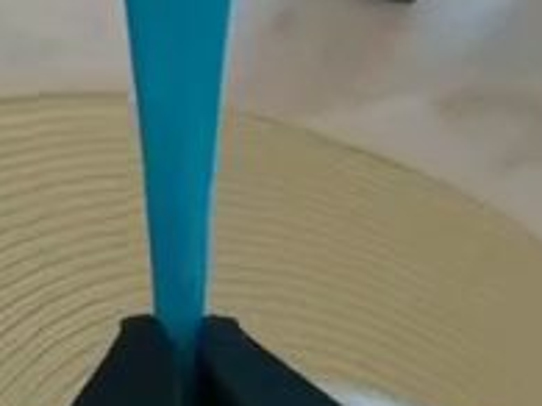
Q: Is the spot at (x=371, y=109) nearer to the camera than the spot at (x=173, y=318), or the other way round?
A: The spot at (x=173, y=318)
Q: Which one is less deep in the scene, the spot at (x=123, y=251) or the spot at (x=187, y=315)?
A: The spot at (x=187, y=315)
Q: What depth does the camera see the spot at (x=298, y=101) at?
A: ~34.6 cm
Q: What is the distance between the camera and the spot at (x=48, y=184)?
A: ~25.2 cm
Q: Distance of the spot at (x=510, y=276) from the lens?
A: ~31.6 cm
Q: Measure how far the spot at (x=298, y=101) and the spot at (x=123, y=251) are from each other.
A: ~12.2 cm
